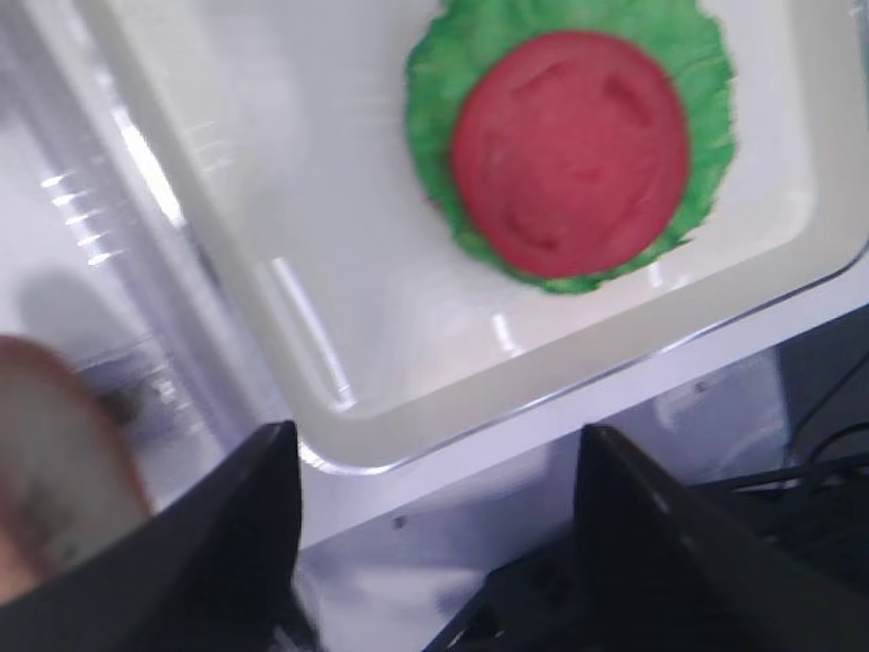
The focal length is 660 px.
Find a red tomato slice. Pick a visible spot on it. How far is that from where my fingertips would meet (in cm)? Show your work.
Where the fingertips would meet: at (441, 449), depth ≈ 12.1 cm
Red tomato slice: at (572, 148), depth ≈ 21.5 cm
Ahead = object depth - fingertip depth = 21.5 - 12.1 = 9.4 cm
Right of the fingertips ≈ 4.3 cm
Down from the fingertips ≈ -7.6 cm
Total distance = √(ahead² + right² + down²) = √(9.4² + 4.3² + (-7.6)²) = 12.8 cm
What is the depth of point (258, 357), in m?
0.24
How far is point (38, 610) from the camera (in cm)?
6.4
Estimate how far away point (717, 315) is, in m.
0.27
